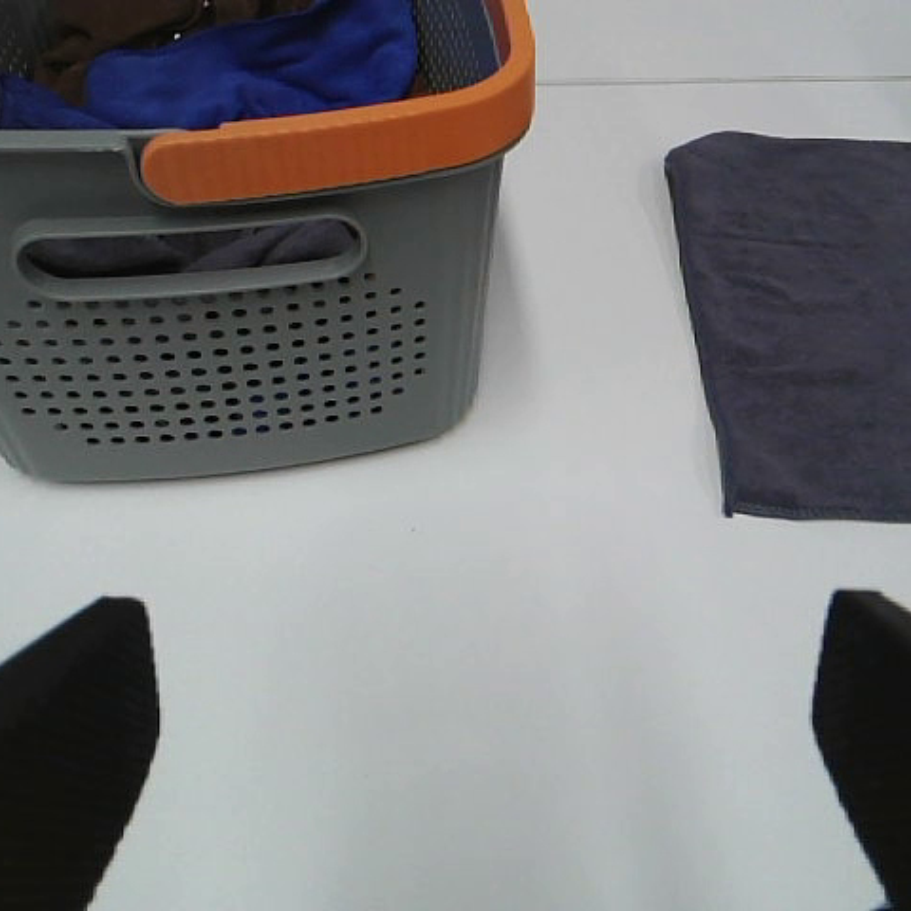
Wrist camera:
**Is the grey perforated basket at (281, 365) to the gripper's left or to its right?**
left

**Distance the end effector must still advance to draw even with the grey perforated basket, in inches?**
10.8

